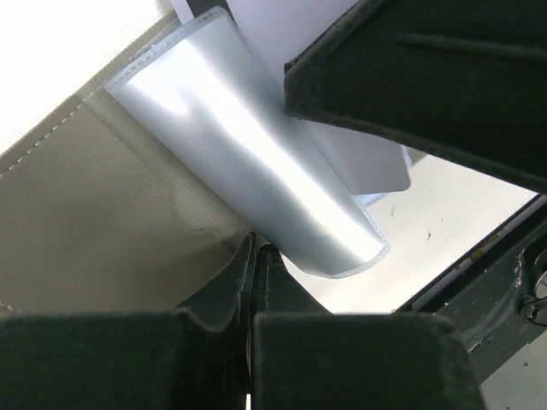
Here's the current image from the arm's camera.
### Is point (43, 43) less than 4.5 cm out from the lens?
No

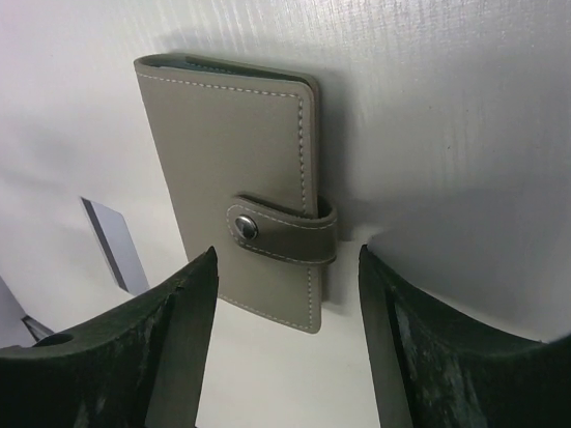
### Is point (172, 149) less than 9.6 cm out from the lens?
No

